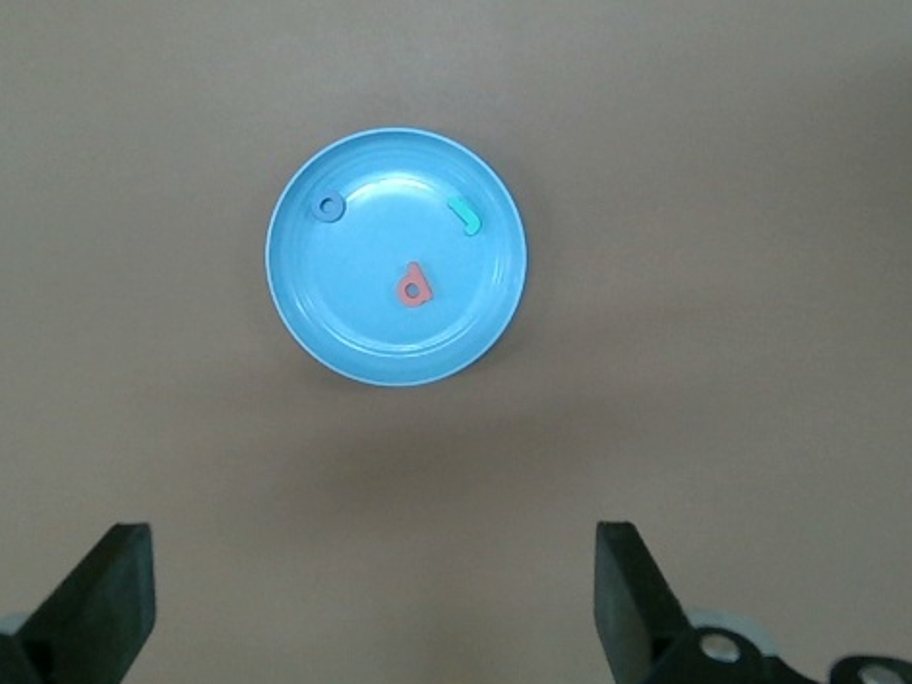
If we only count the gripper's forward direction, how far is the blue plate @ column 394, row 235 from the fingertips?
About 42.7 centimeters
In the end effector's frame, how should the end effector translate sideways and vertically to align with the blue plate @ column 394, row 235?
Left 1.4 centimeters and up 4.0 centimeters
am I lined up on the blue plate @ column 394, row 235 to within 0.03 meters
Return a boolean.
False
